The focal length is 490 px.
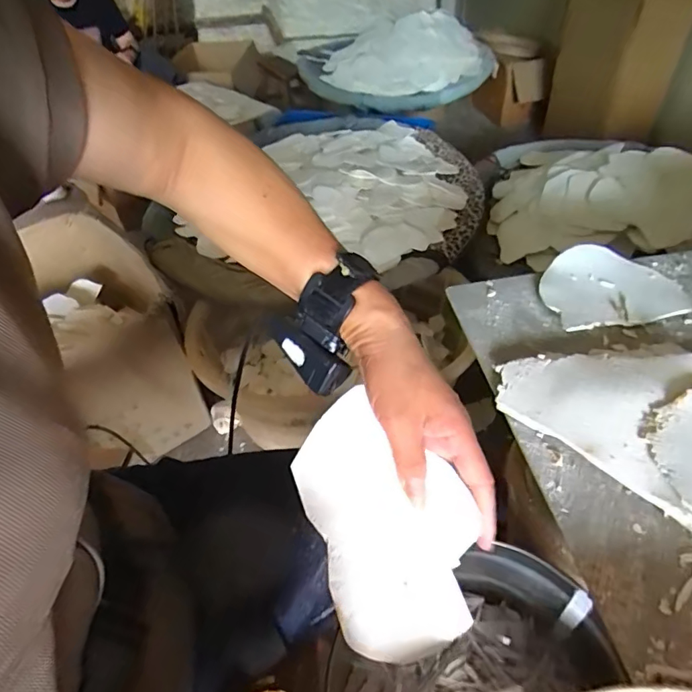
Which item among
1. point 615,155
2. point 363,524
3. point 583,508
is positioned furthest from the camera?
point 615,155

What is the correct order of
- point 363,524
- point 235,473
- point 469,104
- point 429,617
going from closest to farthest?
1. point 429,617
2. point 363,524
3. point 235,473
4. point 469,104

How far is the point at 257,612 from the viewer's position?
0.392 metres

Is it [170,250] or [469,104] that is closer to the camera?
[170,250]

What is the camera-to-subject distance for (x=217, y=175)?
1.074 ft

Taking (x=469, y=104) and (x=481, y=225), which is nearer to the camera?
(x=481, y=225)

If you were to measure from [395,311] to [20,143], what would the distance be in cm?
22.0

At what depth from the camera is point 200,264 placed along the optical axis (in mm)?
1147

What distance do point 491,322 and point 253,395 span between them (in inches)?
18.93

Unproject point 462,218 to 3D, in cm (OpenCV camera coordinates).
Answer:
(28.1, -30.9, 115.8)

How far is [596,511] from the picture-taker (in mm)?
383

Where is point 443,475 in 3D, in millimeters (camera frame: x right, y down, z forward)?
(64, 85, 321)

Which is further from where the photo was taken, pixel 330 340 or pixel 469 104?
pixel 469 104

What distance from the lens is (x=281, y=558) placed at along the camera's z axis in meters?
0.404

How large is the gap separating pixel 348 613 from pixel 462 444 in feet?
0.393

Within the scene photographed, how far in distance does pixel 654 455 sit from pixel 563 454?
0.221 ft

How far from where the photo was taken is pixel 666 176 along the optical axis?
3.221ft

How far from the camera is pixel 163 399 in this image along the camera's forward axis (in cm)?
98.7

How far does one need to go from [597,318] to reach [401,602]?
1.227ft

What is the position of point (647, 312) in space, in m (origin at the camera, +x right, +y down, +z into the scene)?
(0.323, -0.037, 0.512)

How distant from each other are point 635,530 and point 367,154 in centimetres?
128.3

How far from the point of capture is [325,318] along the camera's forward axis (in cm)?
32.8

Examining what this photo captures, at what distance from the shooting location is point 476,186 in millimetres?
1259
